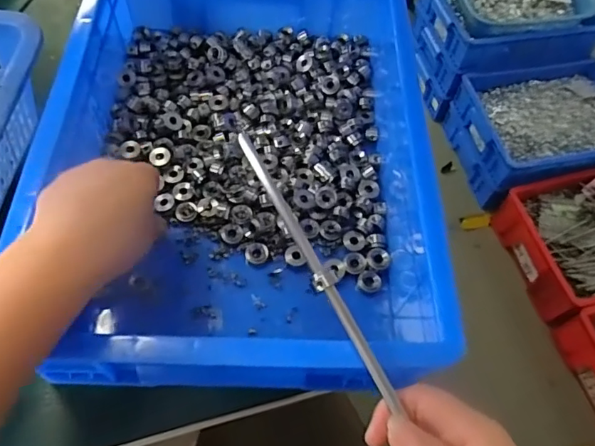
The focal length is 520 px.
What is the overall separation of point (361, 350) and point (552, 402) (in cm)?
112.9

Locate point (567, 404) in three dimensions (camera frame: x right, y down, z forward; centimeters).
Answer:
(61.1, 40.7, 123.3)

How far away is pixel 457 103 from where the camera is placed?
1481 mm

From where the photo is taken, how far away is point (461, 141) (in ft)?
4.925

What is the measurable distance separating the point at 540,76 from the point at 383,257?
4.285 feet

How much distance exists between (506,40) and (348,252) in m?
1.234

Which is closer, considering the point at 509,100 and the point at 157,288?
the point at 157,288

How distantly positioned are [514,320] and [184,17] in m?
1.083

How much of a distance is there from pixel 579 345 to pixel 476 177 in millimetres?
493

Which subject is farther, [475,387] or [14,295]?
[475,387]

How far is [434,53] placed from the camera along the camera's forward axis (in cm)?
153.3

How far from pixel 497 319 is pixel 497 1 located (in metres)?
0.899

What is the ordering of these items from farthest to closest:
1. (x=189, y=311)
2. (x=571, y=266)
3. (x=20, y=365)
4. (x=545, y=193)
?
1. (x=545, y=193)
2. (x=571, y=266)
3. (x=189, y=311)
4. (x=20, y=365)

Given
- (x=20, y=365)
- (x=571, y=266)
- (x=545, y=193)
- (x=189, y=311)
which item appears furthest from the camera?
(x=545, y=193)

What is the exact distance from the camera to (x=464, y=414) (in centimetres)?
30.4

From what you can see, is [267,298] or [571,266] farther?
[571,266]

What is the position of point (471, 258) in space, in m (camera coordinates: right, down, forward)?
(0.437, 0.087, 1.332)

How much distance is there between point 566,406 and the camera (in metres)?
1.235

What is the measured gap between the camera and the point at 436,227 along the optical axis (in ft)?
1.223

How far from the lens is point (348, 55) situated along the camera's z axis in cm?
57.3

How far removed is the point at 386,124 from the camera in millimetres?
529

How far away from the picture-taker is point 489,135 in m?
1.365

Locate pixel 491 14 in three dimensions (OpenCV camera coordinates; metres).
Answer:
(0.543, -0.584, 1.428)
